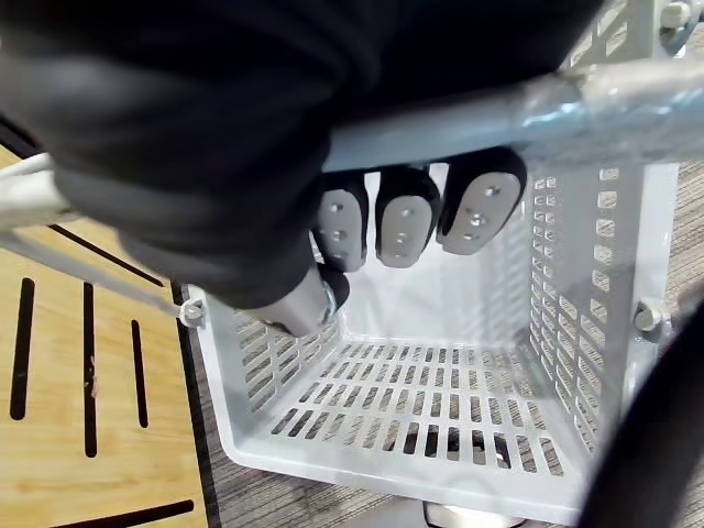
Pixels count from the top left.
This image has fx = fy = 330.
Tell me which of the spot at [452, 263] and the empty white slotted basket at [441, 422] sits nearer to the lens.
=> empty white slotted basket at [441, 422]
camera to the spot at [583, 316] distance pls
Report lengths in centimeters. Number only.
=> 21.9
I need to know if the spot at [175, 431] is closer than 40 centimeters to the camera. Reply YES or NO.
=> NO
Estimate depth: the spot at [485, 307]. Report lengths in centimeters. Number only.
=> 36.4
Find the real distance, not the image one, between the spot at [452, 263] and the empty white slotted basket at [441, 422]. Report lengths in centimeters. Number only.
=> 17.0
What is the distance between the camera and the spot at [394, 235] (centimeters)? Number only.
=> 9.4
